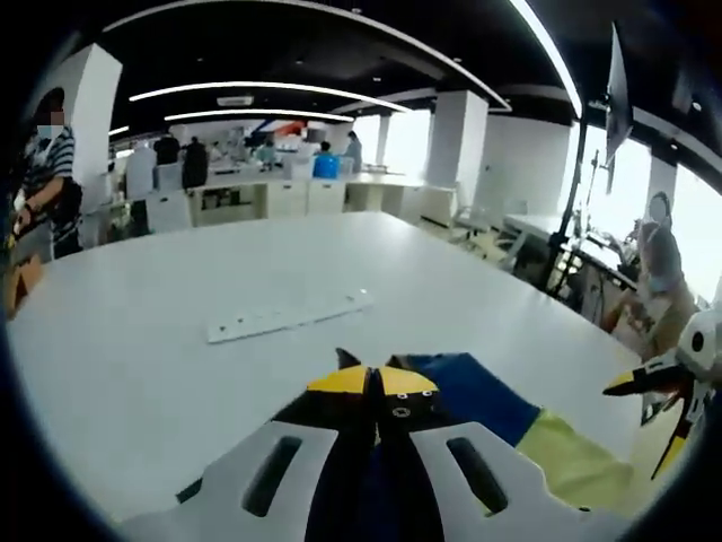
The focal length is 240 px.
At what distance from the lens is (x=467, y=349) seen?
34.0cm

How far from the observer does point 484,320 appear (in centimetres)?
41.4

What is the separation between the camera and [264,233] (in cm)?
69.4

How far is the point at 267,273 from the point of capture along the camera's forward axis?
1.567 ft

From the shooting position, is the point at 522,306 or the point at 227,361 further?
the point at 522,306

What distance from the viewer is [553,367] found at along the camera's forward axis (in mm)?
294

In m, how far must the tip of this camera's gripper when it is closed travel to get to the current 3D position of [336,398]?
0.041

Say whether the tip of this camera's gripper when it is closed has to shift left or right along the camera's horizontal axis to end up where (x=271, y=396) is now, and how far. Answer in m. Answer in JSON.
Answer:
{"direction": "left", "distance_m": 0.113}

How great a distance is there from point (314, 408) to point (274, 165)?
605.8cm

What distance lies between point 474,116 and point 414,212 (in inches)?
85.49

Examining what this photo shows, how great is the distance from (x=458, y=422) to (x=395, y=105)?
5.891 metres

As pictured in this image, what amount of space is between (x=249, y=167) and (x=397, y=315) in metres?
5.885

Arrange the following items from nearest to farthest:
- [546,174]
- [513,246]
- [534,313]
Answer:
[534,313], [513,246], [546,174]

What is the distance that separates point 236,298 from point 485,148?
485.7 cm

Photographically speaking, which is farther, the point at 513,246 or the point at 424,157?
the point at 424,157

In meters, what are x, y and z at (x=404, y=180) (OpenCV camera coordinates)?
(0.474, -1.245, 3.256)

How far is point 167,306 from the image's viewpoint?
0.316 metres

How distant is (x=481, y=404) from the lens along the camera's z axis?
0.237 metres

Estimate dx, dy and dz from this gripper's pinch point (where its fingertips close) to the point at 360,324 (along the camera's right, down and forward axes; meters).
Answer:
(-0.015, 0.041, 0.250)

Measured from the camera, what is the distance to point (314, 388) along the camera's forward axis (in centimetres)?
9.1

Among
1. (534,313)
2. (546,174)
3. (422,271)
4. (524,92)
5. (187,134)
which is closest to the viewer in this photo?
(534,313)

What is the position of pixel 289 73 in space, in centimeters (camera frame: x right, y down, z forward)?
(-156.8, -369.1, 327.3)

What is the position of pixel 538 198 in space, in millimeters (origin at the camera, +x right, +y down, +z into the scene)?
(2863, -1179, 3250)

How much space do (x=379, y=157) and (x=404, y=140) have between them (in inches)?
33.84

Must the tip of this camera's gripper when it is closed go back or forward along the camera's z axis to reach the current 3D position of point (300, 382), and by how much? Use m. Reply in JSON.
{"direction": "forward", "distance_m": 0.134}

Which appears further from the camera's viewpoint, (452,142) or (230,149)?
(230,149)

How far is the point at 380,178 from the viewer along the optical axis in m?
3.037
